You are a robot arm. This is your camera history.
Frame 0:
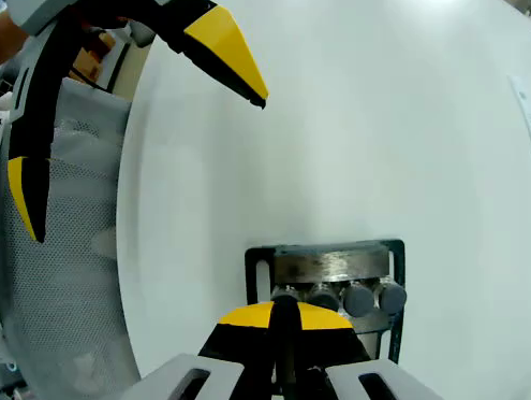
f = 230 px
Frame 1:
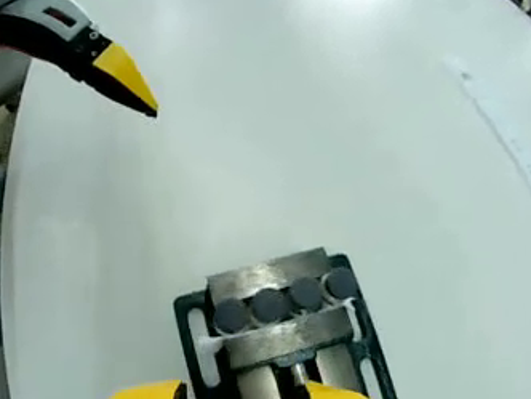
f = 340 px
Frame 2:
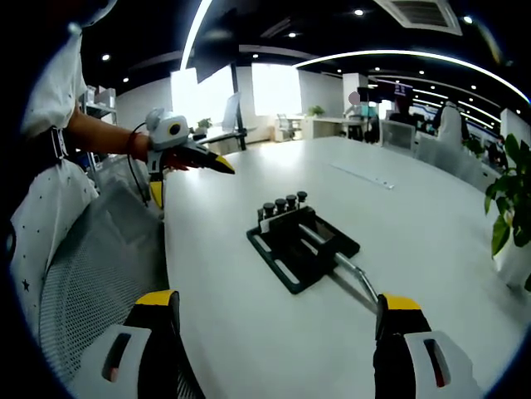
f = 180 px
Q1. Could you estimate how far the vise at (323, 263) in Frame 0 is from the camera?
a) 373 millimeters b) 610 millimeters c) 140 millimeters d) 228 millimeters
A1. c

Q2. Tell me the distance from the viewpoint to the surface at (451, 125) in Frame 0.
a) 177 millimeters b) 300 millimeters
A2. a

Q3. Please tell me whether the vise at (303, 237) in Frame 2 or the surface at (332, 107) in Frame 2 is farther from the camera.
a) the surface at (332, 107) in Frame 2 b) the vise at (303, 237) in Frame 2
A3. a

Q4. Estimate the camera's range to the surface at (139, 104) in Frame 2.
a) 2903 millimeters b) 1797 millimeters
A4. a

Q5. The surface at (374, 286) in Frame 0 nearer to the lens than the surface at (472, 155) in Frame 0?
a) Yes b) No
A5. a

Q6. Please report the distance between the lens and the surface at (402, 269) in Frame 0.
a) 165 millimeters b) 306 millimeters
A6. a

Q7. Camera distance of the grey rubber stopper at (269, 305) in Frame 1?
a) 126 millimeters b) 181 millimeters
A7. b

